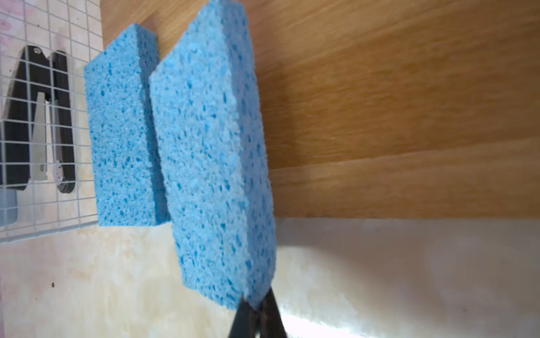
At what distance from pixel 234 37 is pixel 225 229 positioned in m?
0.068

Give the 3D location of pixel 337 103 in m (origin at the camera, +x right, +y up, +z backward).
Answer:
(0.027, 0.025, -0.093)

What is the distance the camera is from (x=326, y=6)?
0.094 m

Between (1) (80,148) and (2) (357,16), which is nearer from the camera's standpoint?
(2) (357,16)

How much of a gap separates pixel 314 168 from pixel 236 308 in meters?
0.063

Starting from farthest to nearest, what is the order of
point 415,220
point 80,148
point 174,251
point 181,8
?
1. point 80,148
2. point 174,251
3. point 181,8
4. point 415,220

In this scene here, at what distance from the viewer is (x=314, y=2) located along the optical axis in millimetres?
96

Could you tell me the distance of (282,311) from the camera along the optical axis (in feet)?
0.402

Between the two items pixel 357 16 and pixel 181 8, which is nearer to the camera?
pixel 357 16

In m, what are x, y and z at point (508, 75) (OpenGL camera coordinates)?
(0.070, 0.026, -0.070)

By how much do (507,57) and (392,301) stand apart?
0.296 feet

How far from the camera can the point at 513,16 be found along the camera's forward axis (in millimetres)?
69

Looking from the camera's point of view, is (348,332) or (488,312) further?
(348,332)

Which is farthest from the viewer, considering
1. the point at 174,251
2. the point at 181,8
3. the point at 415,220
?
the point at 174,251

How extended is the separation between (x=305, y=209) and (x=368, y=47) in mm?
66

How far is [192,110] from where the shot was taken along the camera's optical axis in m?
0.094

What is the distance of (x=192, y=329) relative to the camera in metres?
0.158

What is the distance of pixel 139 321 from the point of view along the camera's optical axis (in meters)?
0.192

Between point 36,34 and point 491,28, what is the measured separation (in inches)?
18.98

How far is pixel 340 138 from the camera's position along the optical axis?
9.3 centimetres

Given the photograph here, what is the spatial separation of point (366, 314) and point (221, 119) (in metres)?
0.103

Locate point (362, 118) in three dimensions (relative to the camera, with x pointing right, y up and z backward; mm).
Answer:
(36, 18, -89)

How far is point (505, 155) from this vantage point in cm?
7.1
